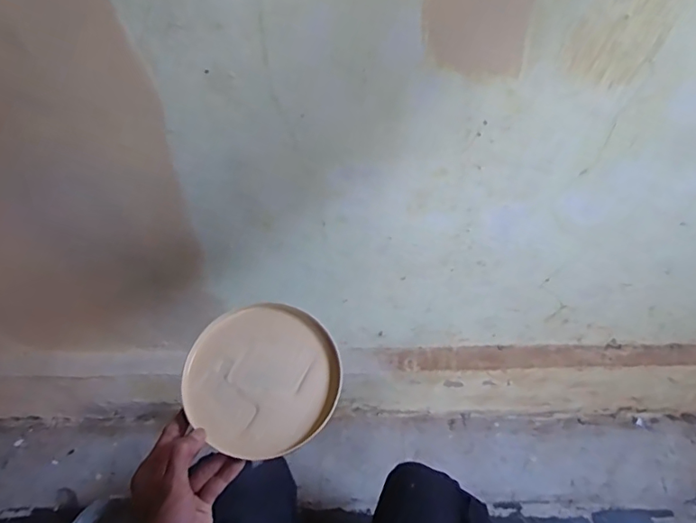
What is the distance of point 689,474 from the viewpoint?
3.170 ft

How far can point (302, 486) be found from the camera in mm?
928

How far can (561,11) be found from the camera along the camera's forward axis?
1.356 feet

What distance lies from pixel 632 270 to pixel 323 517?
0.639m

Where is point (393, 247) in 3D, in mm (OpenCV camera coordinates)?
(58, -18, 672)

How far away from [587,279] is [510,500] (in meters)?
0.445

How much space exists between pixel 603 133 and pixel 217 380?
450 mm

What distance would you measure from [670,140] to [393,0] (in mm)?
324

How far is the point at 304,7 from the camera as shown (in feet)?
1.336

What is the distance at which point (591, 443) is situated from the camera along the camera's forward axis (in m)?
0.996

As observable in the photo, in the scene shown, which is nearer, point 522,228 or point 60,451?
point 522,228

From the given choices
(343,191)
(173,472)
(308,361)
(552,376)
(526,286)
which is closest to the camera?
(173,472)

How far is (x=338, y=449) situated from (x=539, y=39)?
2.546 feet

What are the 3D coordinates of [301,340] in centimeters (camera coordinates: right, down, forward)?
(-4.6, 7.9, 52.2)

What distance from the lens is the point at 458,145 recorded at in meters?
0.532

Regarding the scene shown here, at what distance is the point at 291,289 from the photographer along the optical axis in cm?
75.3

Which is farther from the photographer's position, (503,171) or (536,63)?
(503,171)

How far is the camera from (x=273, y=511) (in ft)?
2.353

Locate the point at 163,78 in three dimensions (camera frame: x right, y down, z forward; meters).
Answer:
(-0.161, -0.160, 0.459)

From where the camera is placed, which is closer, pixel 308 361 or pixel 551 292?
pixel 308 361

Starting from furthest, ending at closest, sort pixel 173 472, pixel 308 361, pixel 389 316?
pixel 389 316, pixel 308 361, pixel 173 472

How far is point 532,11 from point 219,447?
45.5 centimetres

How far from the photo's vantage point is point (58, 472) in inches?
36.70
